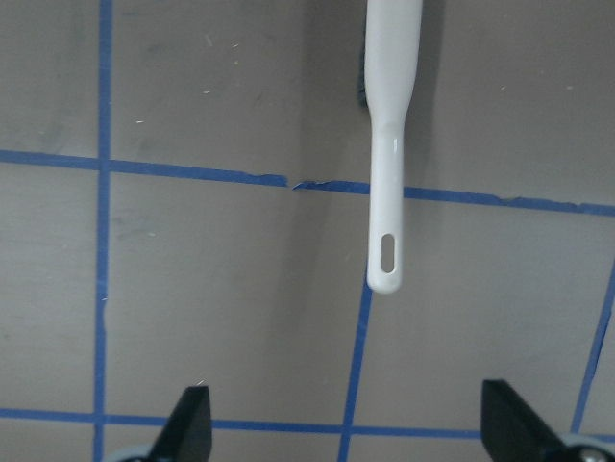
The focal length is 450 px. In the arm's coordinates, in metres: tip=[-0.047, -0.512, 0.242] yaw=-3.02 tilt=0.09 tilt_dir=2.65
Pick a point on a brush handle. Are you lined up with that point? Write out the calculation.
Brush handle: pixel (394, 19)
Where the gripper would land: (305, 255)
Error right in the image: about 0.064 m
Error up in the image: about 0.181 m
Image right, in the arm's axes = (cos(yaw), sin(yaw)) = (cos(-3.02), sin(-3.02)) = (-0.993, -0.121)
Image up, in the arm's axes = (-sin(yaw), cos(yaw)) = (0.121, -0.993)
Move = error right * image right + error up * image up = 0.064 * (-0.993, -0.121) + 0.181 * (0.121, -0.993) = (-0.042, -0.187) m
Goal = tip + move = (-0.047, -0.512) + (-0.042, -0.187) = (-0.089, -0.699) m
Length of the move = sqrt((-0.042)^2 + (-0.187)^2) = 0.192 m
Lined up (within 0.02 m)? 0.192 >= 0.02, so no
